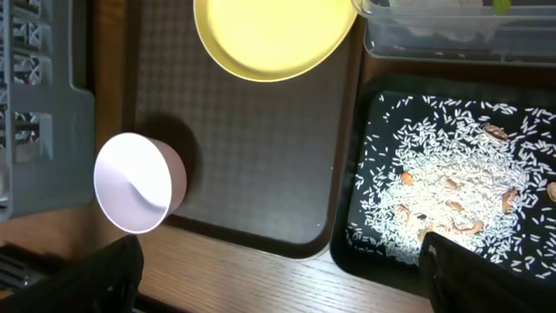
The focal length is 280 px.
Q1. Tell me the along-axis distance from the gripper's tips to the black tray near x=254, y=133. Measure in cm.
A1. 23.3

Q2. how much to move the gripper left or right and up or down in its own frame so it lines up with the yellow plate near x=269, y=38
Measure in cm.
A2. left 0.8 / up 5.9

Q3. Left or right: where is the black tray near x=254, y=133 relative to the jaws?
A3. left

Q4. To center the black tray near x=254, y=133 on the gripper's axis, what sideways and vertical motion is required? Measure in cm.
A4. left 2.6 / down 4.1

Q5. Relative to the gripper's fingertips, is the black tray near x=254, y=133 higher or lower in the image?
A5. higher

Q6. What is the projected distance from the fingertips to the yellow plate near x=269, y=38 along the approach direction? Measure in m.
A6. 0.262

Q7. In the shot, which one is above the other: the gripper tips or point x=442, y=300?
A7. the gripper tips

